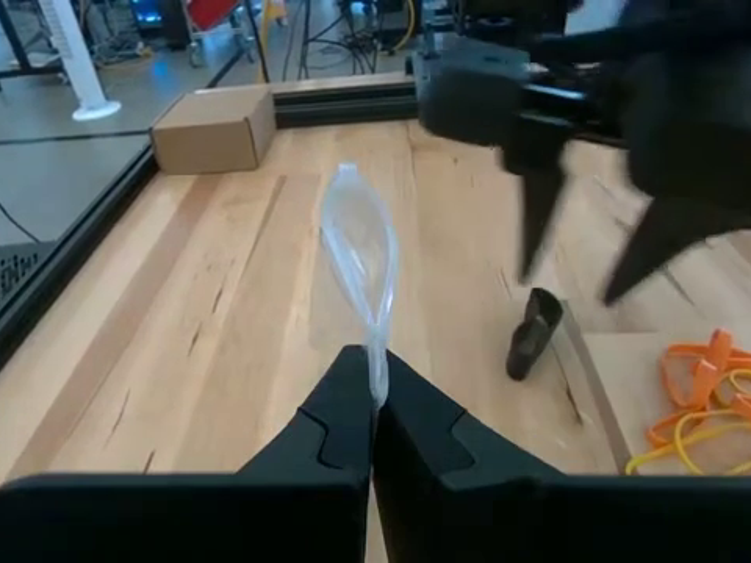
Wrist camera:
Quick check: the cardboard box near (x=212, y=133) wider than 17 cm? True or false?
False.
